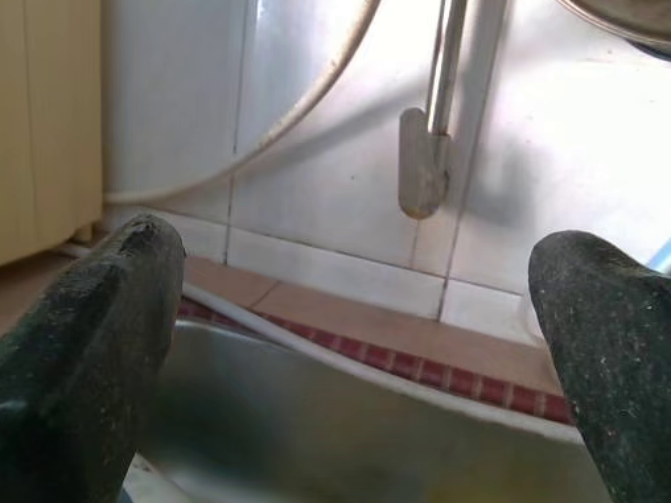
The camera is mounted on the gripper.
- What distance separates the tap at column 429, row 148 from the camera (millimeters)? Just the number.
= 326
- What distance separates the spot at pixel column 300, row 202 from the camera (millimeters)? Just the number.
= 437
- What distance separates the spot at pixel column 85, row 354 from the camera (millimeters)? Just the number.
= 60
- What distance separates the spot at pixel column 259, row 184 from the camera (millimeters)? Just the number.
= 442
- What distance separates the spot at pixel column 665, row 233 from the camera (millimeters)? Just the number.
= 365
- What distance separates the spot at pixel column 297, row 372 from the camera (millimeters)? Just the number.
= 372
